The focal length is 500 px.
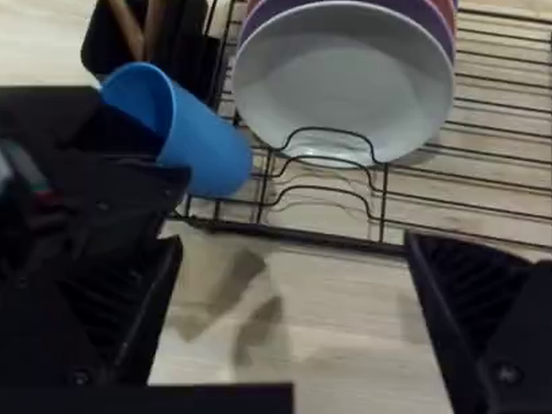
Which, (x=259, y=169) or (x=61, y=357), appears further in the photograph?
(x=259, y=169)

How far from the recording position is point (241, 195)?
454mm

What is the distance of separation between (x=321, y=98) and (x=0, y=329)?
32.9cm

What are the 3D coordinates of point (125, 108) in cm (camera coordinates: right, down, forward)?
(-9.7, -6.3, 32.0)

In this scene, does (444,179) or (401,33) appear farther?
(444,179)

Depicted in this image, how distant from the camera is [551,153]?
0.466 metres

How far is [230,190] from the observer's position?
0.348 meters

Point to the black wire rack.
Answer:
[498, 221]

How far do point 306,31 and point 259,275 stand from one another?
206mm

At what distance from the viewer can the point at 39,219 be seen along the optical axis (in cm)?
18.0

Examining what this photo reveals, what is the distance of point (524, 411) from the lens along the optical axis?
103 mm

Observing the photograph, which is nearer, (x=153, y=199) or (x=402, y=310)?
(x=153, y=199)

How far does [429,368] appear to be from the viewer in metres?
0.411

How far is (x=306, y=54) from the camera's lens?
0.380 metres

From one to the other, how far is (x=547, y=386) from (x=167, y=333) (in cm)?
35.4

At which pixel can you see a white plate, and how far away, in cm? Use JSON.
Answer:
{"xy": [348, 77], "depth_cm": 39.1}

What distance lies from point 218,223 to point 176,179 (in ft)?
0.572

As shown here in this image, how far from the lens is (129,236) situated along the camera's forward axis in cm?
21.6

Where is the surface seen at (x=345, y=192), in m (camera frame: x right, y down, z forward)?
(0.065, -0.013, 0.457)
